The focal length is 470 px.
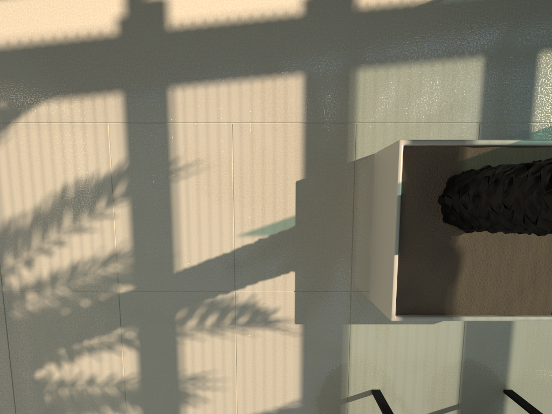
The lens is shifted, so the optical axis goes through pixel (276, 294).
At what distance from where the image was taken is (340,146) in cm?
314

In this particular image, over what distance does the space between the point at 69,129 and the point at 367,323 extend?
2419 mm

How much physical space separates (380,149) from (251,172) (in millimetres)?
880

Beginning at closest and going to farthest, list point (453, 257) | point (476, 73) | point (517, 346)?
point (453, 257)
point (476, 73)
point (517, 346)

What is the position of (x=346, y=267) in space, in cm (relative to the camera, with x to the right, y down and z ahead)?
(50, -19, 329)

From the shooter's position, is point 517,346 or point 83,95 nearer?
point 83,95

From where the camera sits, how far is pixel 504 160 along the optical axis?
2568mm

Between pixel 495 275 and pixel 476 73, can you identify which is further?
pixel 476 73

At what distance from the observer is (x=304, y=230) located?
324cm

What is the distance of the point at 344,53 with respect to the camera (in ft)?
9.96

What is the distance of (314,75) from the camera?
3.06 metres

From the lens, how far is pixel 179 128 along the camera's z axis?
3121 mm

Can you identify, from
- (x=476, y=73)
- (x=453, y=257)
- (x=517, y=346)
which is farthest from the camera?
(x=517, y=346)

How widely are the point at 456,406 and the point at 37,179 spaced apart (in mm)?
3377

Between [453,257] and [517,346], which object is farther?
[517,346]

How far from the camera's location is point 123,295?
131 inches

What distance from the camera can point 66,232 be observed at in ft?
10.6

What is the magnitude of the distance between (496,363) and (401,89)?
6.67 feet

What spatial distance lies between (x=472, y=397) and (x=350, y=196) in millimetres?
1733

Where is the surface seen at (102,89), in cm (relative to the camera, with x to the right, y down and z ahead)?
(-114, -134, 308)

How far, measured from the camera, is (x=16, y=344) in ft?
11.1

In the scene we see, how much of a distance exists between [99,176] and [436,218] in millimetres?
2191

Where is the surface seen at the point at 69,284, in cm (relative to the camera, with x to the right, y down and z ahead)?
(-146, -7, 331)
